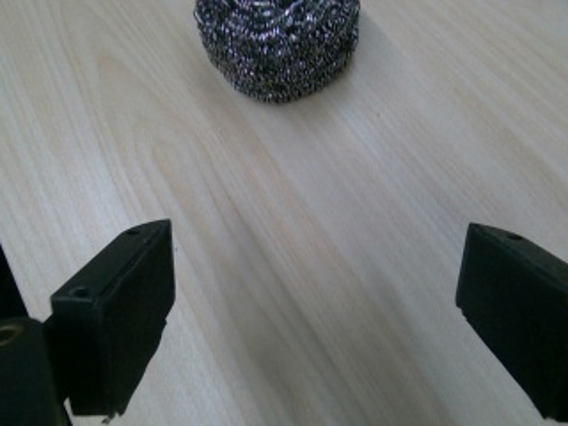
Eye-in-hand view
What's the depth of the scrubber at x=277, y=45 in this frame in centimeters? Digits only.
12.3
What's the depth of the spot at pixel x=213, y=220 in this frame in centimeters? Digits only.
14.5
What's the depth of the spot at pixel x=483, y=302 in this frame in centimeters? Digits only.
8.6
What's the depth of the spot at pixel x=135, y=236 in this frame in centimeters? Digits only.
8.5
What's the depth of the spot at pixel x=103, y=100 in this frame in centimeters? Digits only.
16.2
What's the depth of the spot at pixel x=320, y=341 in this frame in centimeters? Digits only.
13.1
Less than 8.4 cm from the camera: is that where the spot at pixel x=11, y=148 is?
no
